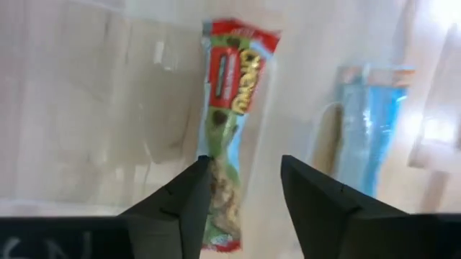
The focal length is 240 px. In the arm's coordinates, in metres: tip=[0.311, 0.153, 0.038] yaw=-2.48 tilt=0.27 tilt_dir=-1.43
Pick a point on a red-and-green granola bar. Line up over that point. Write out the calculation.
Red-and-green granola bar: at (232, 108)
Spot straight below the gripper: (243, 158)
Gap right in the picture ≈ -0.008 m
Gap up in the picture ≈ 0.028 m
Picture right, in the arm's axes = (cos(yaw), sin(yaw)) = (cos(-2.48), sin(-2.48)) = (-0.789, -0.614)
Picture up, in the arm's axes = (-sin(yaw), cos(yaw)) = (0.614, -0.789)
Move = gap right × picture right + gap up × picture up = -0.008 × (-0.789, -0.614) + 0.028 × (0.614, -0.789) = (0.024, -0.017) m
Goal = tip + move = (0.311, 0.153) + (0.024, -0.017) = (0.335, 0.136) m
Distance to move = √(0.024² + (-0.017)²) = 0.029 m
Lined up already (within 0.02 m)? 0.029 ≥ 0.02, so no
